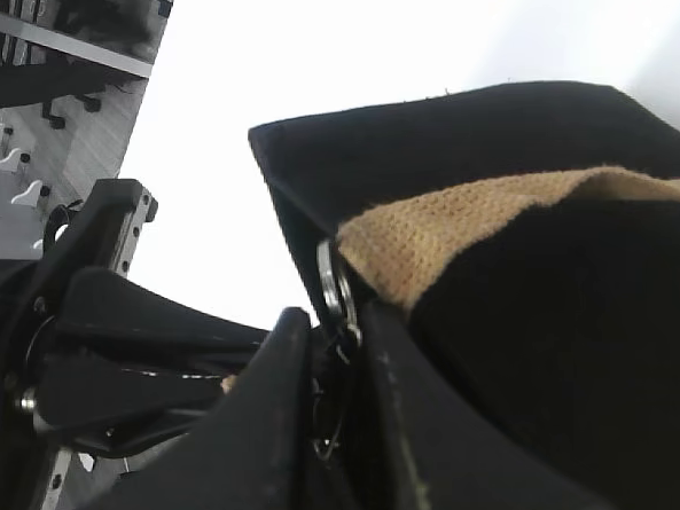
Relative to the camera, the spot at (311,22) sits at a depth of 18.2 in.
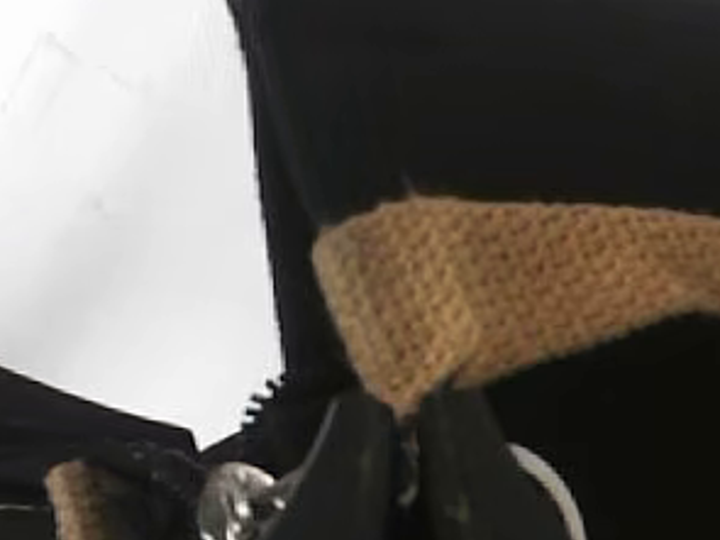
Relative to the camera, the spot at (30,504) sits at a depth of 6.9 in.
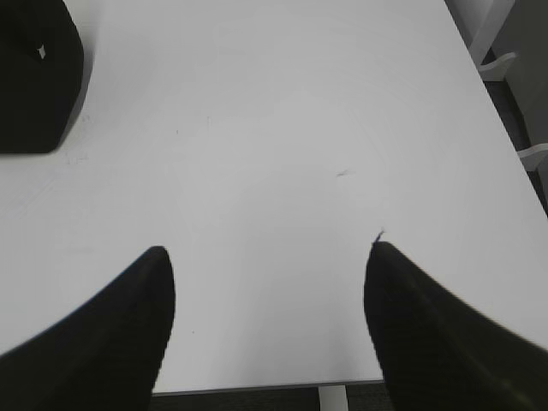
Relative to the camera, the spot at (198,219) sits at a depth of 14.3 in.
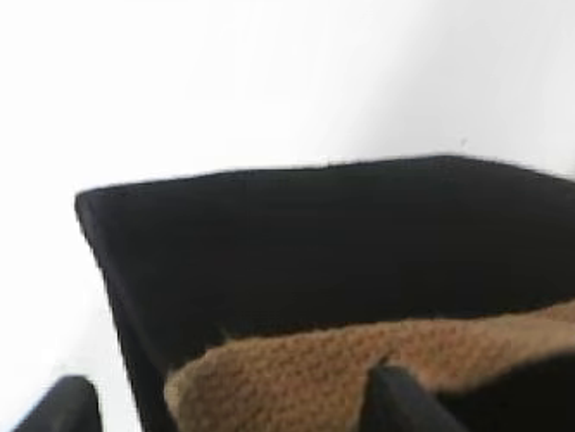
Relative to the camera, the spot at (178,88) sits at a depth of 16.4 in.
